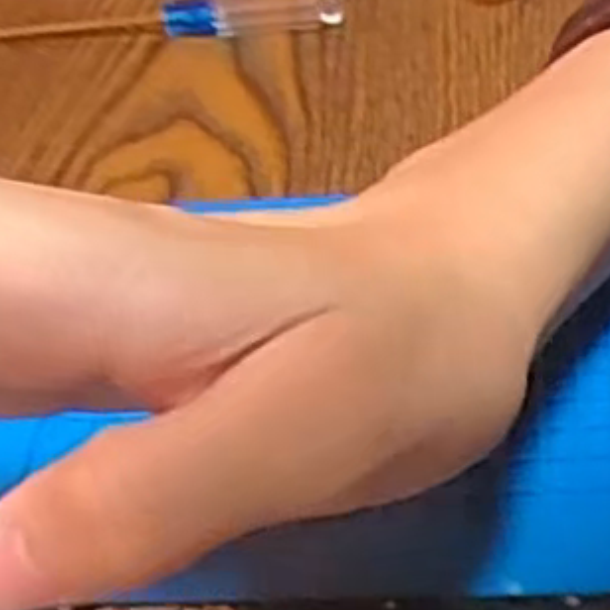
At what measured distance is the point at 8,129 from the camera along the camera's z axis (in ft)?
1.230

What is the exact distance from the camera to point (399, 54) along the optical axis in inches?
14.62

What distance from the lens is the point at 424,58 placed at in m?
0.368

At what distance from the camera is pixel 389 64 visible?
1.208 ft

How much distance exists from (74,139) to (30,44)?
0.058 m

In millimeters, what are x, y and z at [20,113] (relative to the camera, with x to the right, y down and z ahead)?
(-79, -54, 379)

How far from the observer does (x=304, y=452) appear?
0.164 metres

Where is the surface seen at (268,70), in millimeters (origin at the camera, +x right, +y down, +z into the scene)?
(-10, -67, 376)

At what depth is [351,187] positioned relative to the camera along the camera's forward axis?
12.92 inches

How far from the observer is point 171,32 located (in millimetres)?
397

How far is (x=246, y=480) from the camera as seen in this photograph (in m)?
0.160

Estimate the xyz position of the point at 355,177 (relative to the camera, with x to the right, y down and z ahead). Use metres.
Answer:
(0.013, -0.032, 0.330)

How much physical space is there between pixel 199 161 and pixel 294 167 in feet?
0.083

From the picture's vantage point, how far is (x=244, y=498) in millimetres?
161
